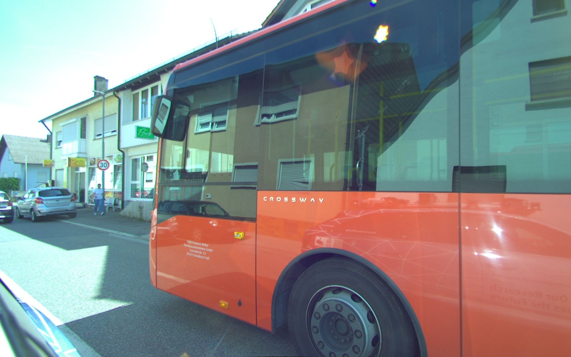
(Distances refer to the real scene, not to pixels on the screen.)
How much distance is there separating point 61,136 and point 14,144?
20884mm

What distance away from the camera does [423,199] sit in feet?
5.60

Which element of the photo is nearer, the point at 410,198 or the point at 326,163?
the point at 410,198

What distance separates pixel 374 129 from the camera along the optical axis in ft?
6.45

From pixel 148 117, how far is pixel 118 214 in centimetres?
528

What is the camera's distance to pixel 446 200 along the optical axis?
1.65 metres

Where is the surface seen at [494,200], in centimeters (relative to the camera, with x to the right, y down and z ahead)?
(111, 12, 155)

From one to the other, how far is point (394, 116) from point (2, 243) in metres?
10.7

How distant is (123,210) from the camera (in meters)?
14.1

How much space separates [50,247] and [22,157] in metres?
37.2

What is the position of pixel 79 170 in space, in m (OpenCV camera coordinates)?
(-14.44, -0.49, 21.29)

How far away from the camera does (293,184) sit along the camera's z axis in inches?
93.3

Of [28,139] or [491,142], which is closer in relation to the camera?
[491,142]

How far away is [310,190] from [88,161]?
21.8 meters

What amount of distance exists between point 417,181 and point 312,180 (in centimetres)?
73

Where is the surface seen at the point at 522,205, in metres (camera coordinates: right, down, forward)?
(1.21, 0.14, 1.49)

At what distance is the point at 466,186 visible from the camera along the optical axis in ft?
5.37

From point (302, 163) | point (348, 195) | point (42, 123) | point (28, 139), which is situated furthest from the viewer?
point (28, 139)

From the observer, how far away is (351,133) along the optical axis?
2076 millimetres

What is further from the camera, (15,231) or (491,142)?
(15,231)

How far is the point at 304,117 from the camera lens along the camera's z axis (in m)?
3.03

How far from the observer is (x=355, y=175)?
6.54 feet

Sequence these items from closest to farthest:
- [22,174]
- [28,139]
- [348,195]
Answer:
[348,195] → [22,174] → [28,139]
